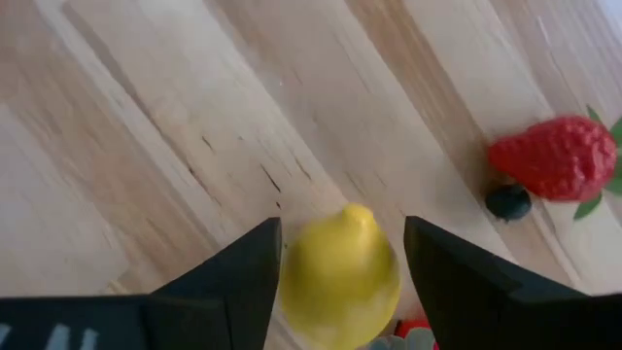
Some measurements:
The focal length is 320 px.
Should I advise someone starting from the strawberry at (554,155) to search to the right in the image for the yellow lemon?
no
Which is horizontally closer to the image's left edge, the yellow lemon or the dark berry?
the yellow lemon
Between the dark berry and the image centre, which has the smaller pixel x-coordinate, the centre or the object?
the centre
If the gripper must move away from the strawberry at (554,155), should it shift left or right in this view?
left
